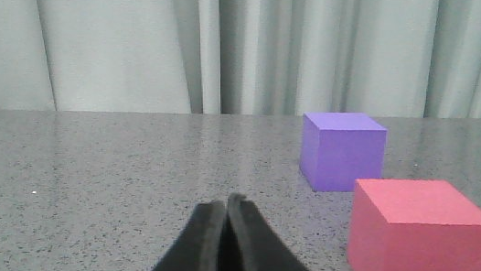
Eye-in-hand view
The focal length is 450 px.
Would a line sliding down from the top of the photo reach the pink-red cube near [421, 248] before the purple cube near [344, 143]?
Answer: no
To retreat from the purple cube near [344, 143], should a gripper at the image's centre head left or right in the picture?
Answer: left
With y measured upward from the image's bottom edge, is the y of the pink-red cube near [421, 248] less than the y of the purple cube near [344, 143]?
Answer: yes
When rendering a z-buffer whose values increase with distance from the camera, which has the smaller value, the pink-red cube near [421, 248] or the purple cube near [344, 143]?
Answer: the pink-red cube
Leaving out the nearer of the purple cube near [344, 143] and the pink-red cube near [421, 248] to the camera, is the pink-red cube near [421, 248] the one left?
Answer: no
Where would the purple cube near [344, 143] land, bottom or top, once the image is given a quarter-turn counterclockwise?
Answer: top
